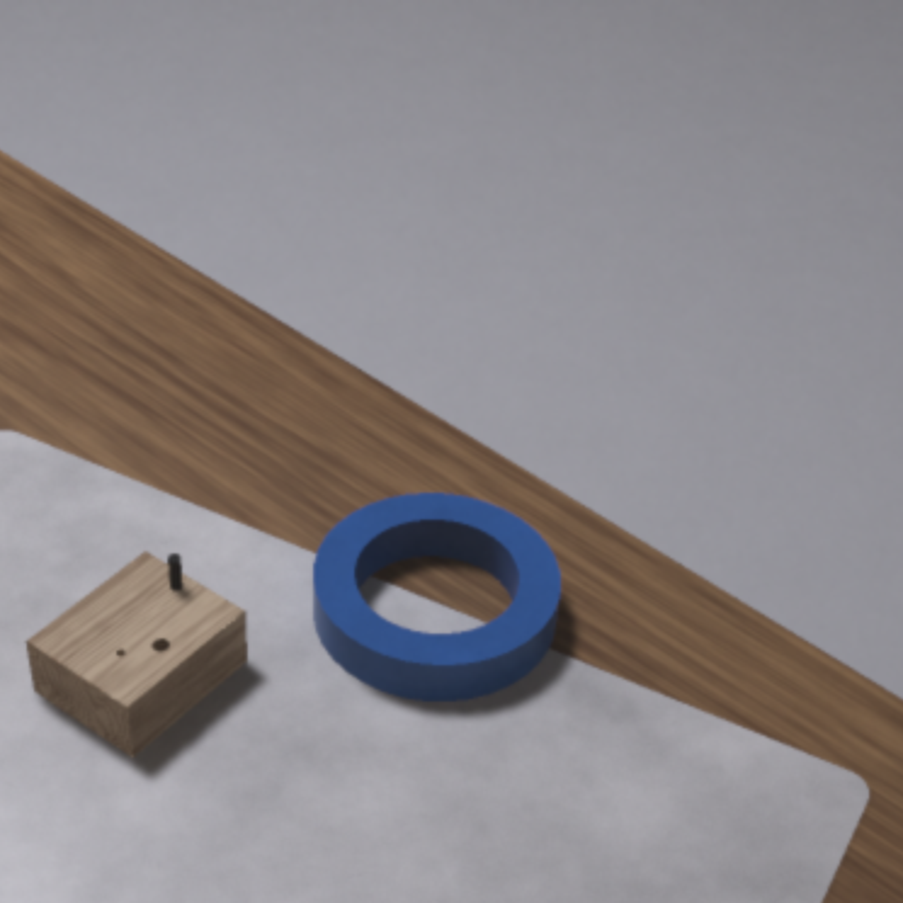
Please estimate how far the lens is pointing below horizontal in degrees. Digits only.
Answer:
40
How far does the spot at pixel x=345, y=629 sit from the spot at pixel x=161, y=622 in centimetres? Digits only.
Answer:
8.2
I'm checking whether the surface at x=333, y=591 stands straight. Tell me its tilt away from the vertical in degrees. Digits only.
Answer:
89
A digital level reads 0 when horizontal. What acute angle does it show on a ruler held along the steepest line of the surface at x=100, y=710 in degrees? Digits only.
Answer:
90
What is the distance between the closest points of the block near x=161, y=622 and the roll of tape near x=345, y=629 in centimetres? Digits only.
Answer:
3.5
